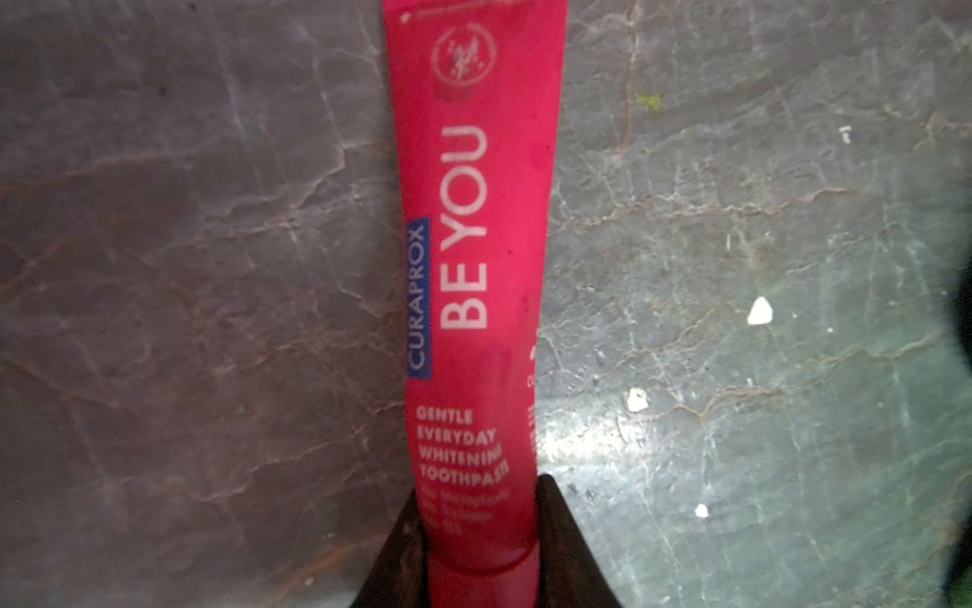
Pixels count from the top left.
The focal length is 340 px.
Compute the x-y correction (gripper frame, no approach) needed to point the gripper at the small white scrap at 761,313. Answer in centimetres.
right 9 centimetres, up 4 centimetres
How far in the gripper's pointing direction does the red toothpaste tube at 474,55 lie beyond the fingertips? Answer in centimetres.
3 centimetres
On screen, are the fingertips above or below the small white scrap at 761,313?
below
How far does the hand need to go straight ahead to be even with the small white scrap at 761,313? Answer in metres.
0.03 metres
